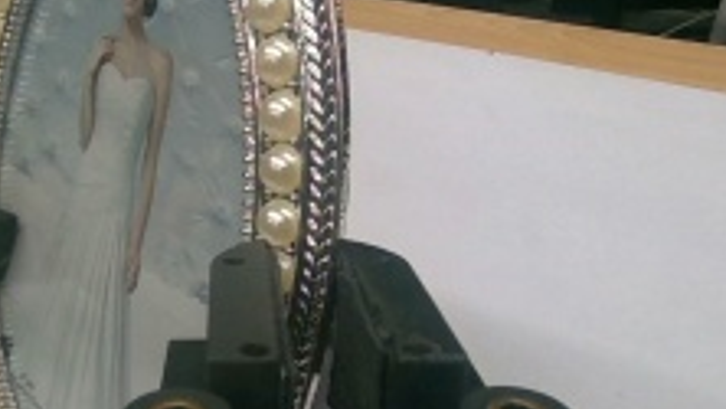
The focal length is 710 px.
Q1. What's the z-distance of point (590,178) from the camera?
1. 31.6 centimetres 2. 18.8 centimetres
A1. 1. 31.6 centimetres

Q2. 30 centimetres — is point (567,332) closer than that to the camera?
1. No 2. Yes
A2. 2. Yes

Q3. What is the depth value of point (629,263)?
1. 18.3 centimetres 2. 27.2 centimetres
A3. 2. 27.2 centimetres

